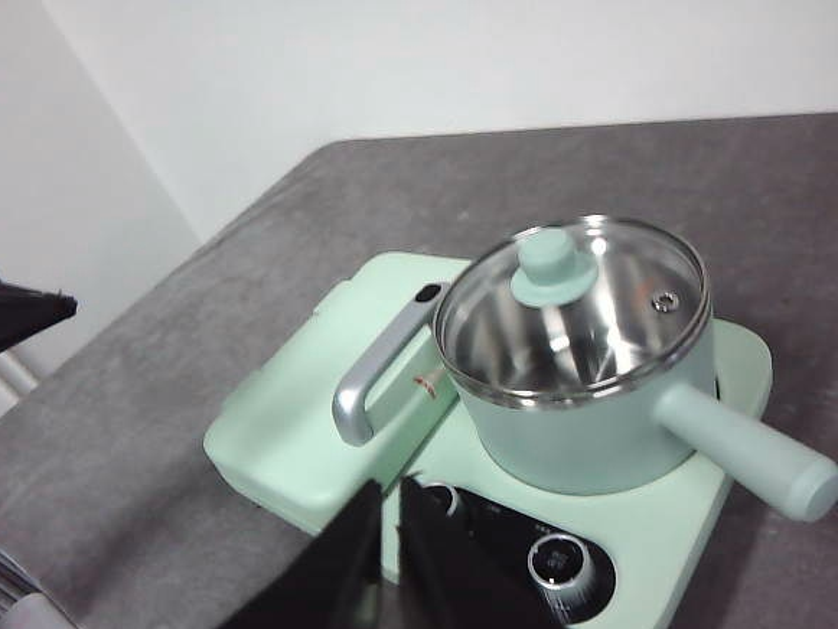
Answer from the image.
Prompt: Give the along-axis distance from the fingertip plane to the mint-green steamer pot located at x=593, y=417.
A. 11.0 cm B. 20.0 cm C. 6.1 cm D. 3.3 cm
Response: B

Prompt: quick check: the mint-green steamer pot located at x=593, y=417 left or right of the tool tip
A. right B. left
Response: A

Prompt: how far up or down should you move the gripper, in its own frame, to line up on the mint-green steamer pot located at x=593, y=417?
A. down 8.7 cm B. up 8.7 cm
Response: A

